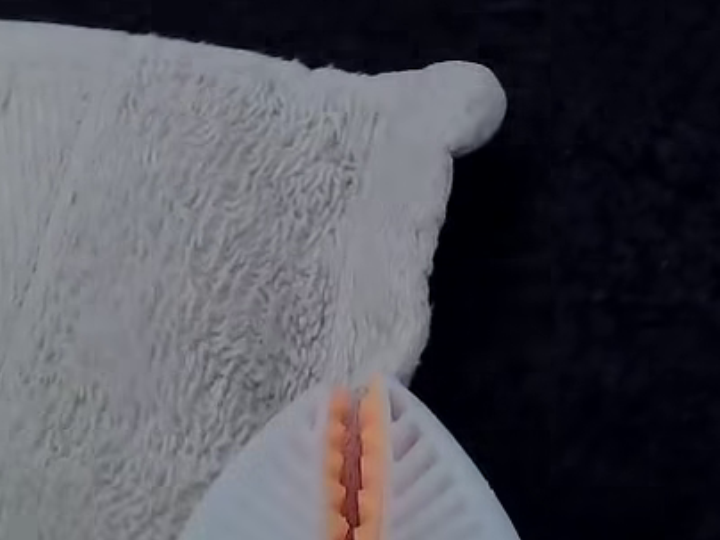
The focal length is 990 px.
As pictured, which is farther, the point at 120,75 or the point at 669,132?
the point at 120,75

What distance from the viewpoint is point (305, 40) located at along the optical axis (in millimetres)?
138

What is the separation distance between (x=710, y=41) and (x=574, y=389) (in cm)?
5.1

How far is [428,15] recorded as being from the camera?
13.4 centimetres

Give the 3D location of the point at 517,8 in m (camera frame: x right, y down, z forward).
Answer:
(0.022, -0.036, 0.131)

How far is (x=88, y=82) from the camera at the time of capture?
0.476ft

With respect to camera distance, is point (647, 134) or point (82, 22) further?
point (82, 22)

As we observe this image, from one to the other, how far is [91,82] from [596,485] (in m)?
0.094

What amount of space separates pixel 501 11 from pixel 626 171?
0.030 metres

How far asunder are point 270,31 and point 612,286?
62 mm

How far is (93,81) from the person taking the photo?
0.145 m

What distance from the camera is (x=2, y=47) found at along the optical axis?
6.01 inches

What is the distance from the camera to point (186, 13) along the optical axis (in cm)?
14.5

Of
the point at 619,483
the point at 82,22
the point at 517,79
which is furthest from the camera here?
the point at 82,22

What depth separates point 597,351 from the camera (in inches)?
4.45

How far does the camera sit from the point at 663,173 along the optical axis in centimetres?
11.8

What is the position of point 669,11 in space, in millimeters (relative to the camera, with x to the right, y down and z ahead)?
(43, -35, 125)

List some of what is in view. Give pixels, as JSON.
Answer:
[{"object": "towel", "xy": [179, 230]}]
